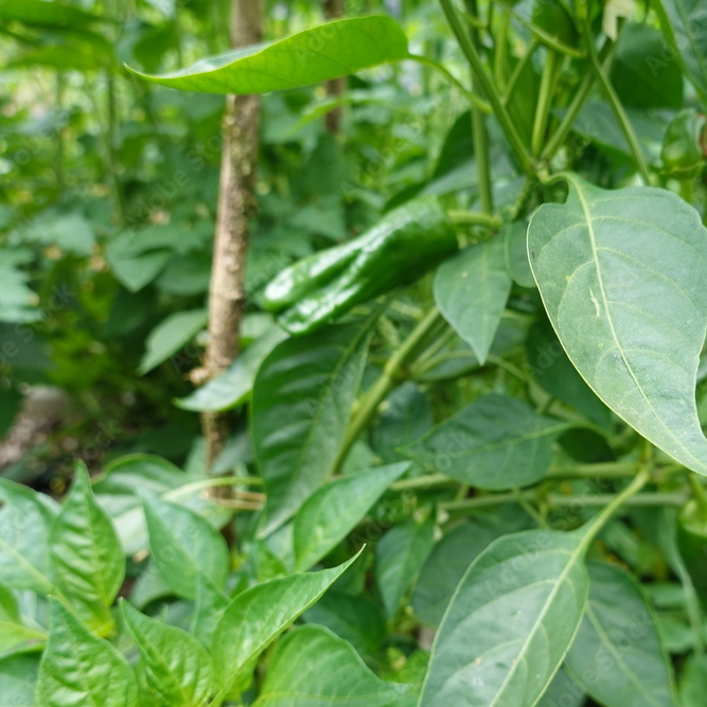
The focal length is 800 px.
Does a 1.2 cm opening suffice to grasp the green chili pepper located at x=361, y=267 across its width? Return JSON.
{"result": false}

